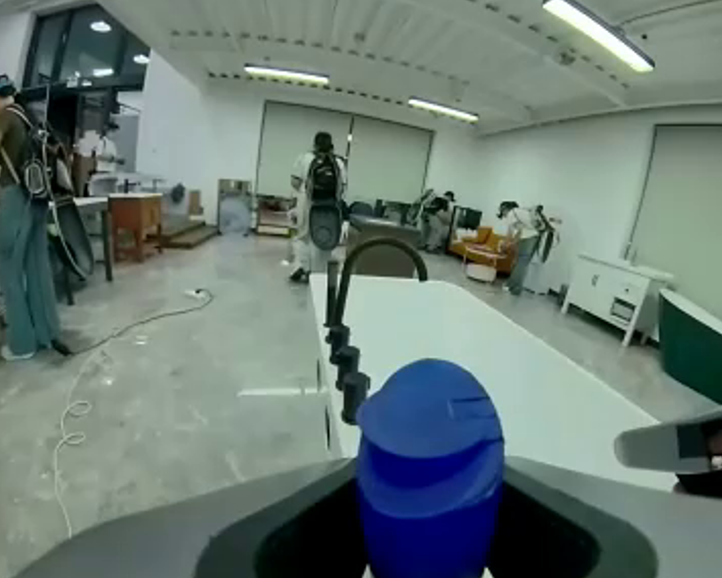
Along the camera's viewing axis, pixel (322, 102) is 4.95 m out.
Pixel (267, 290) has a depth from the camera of 2.92 m.
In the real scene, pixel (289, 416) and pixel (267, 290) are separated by 1.79 m, point to point.
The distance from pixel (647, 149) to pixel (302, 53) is 4.76 m.
